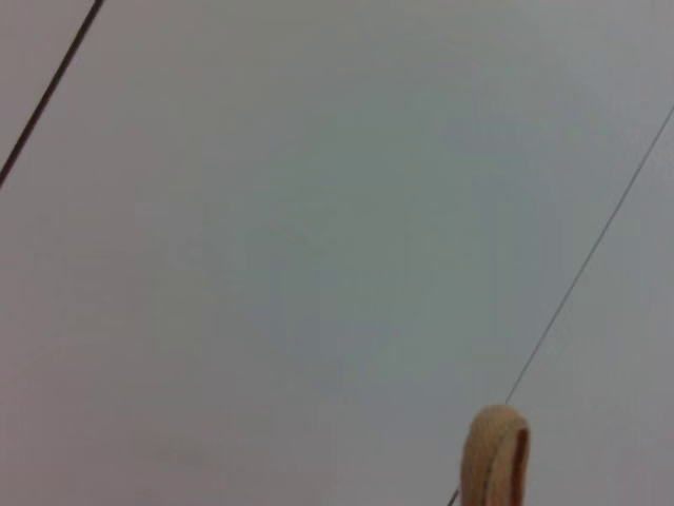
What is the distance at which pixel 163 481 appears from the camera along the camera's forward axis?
0.36m

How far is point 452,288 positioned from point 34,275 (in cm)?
24.5

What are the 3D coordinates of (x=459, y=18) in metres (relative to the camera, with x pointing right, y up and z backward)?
(0.072, 0.133, -0.361)

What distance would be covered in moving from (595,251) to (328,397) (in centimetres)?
22.9

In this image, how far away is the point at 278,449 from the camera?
0.39m

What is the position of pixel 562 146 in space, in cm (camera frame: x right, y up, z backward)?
(15.2, 7.2, -42.3)

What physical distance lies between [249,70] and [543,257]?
247 mm

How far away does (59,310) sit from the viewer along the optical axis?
0.32 meters

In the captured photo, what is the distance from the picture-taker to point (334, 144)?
0.35 meters

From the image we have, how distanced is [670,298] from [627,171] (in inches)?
5.54

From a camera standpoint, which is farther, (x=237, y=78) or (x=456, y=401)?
(x=456, y=401)

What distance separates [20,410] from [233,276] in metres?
0.12

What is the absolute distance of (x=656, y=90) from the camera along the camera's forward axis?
44.2cm

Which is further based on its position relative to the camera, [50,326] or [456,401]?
[456,401]

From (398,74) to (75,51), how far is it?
166 mm

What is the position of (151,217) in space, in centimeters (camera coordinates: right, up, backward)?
(-9.0, 1.9, -32.3)

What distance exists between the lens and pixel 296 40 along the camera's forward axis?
0.33 metres

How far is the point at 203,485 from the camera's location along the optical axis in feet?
1.23

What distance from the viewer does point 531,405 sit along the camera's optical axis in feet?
1.60

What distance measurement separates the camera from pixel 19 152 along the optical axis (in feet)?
0.96
